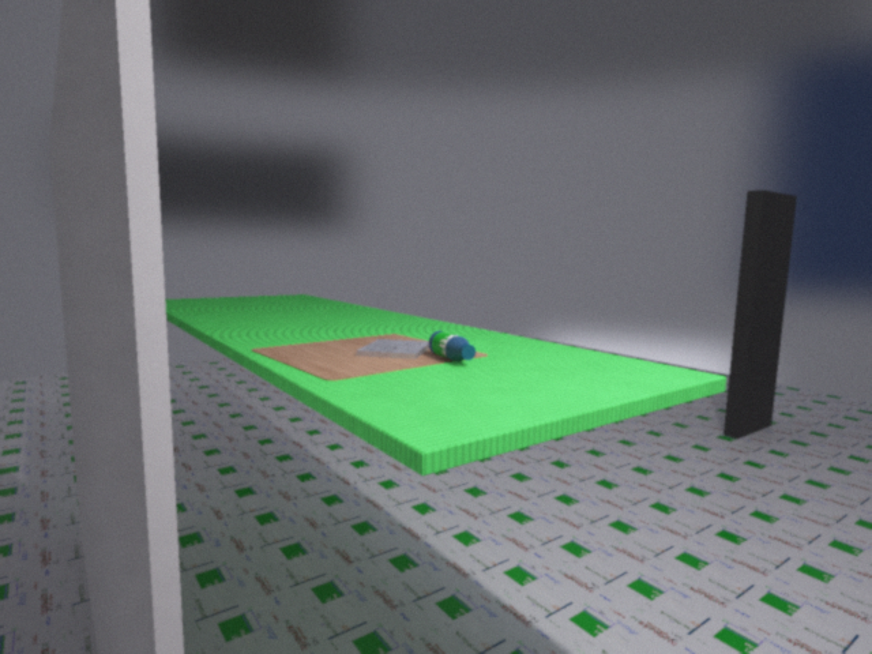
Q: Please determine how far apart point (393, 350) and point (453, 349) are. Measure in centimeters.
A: 13.0 cm
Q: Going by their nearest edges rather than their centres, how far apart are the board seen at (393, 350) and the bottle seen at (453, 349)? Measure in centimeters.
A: 1.6 cm
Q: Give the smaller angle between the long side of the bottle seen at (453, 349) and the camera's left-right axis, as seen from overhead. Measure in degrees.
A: 62°
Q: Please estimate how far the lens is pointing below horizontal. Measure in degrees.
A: 8°
